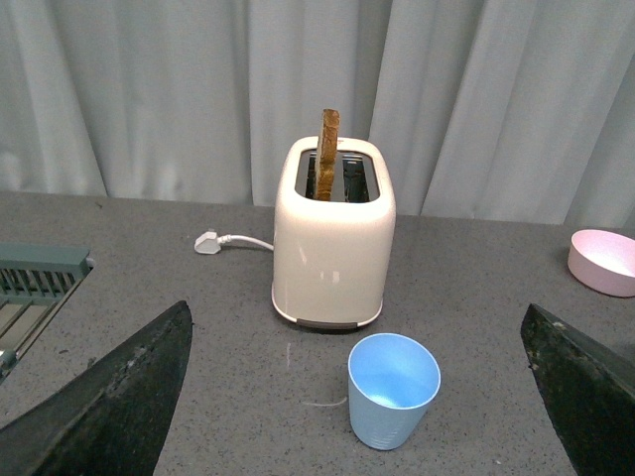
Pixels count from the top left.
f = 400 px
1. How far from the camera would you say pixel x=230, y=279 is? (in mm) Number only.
555
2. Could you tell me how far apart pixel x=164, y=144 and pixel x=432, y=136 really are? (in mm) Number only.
462
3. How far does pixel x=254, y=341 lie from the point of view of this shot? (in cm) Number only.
46.1
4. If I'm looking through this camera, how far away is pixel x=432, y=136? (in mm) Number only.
663
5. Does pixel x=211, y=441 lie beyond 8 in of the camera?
yes
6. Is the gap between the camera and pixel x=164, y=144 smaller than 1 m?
yes
